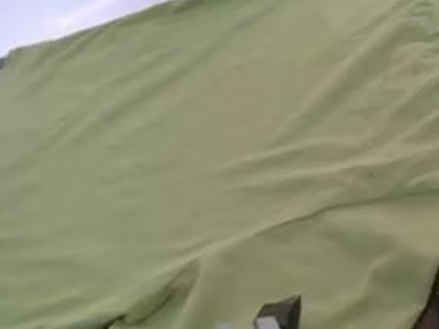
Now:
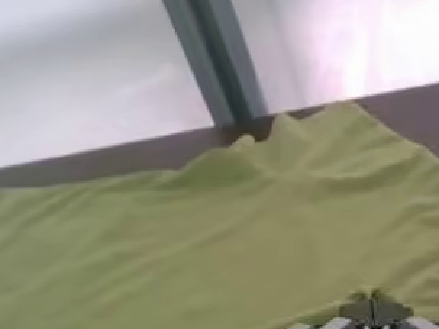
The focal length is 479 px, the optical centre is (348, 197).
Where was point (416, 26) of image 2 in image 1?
out of view
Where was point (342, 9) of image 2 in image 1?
out of view
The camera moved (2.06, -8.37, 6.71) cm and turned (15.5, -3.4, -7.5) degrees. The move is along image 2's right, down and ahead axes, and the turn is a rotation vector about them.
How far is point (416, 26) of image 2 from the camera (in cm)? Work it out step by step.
In image 1: out of view, so can't triangulate
Depth ≈ 65.9 cm
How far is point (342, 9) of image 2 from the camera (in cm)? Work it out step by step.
In image 1: out of view, so can't triangulate
Depth ≈ 65.6 cm
